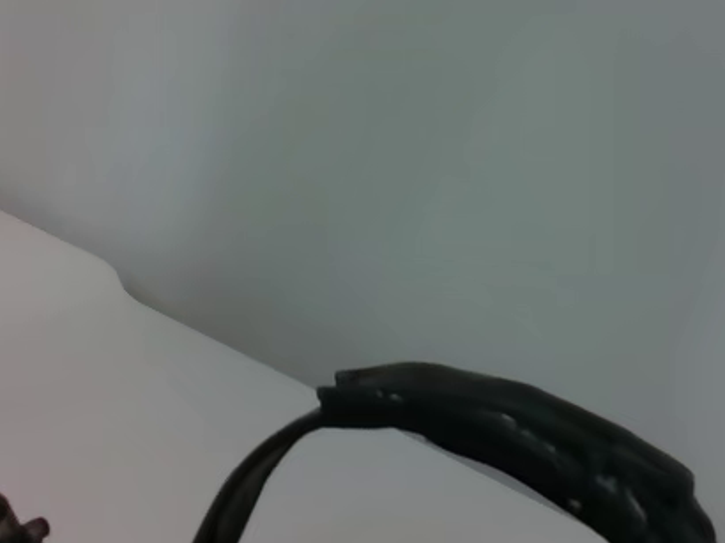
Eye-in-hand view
Input: What's the z-distance of the point at (15, 135) from the camera in m? Number only.
Output: 0.665
Input: Am I right that the point at (128, 225) is closer to the camera than the point at (193, 496), or not? Write 1 for yes and 0 for no.
Output: 0
Input: What's the length of the vector from the point at (193, 496) to the point at (227, 175) in m? Number only.
Output: 0.207
Input: Estimate the distance from the camera to the point at (227, 175). (in m) Number only.
Output: 0.577
Input: How far is the point at (299, 538) from me, looking through this camera in m? Number only.
Output: 0.406
Input: is the camera less than 0.38 meters away from the point at (338, 195)
Write 1 for yes and 0 for no.
Output: 0
Input: Work out how far the point at (250, 439) is from the camera's viewpoint. (in m) Number only.
Output: 0.468
